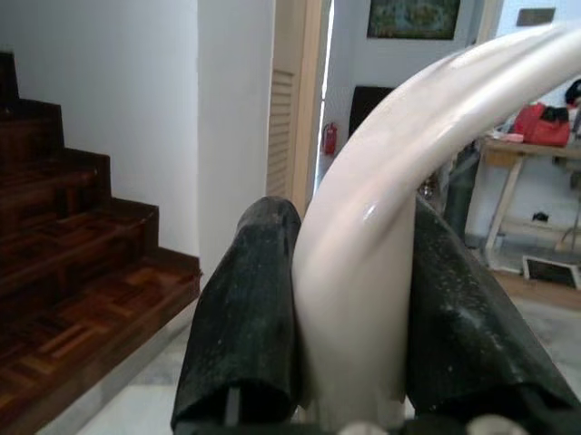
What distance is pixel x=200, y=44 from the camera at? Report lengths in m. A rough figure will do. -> Roughly 1.06 meters from the viewpoint.
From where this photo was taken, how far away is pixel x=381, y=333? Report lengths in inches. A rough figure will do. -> Its depth is about 2 inches.
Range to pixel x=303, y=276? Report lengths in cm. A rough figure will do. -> The depth is 6 centimeters.
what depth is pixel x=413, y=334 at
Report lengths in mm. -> 61 millimeters, roughly.
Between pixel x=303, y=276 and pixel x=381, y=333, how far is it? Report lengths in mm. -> It's about 16 millimeters.
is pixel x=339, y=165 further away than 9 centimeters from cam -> no
